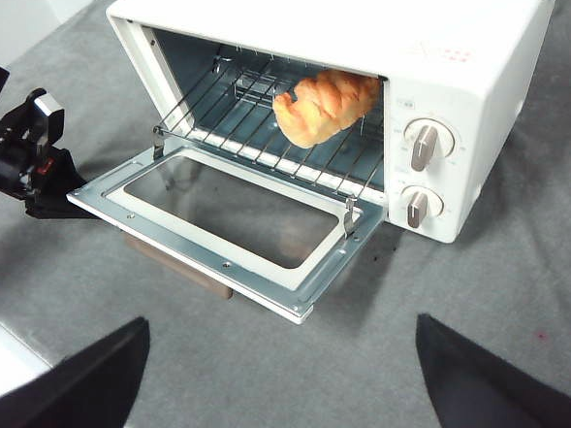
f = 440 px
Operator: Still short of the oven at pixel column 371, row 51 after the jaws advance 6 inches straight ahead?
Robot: yes
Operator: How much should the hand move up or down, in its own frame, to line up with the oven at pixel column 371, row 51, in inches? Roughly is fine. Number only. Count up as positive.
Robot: +3
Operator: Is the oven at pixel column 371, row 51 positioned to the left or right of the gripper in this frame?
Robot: right
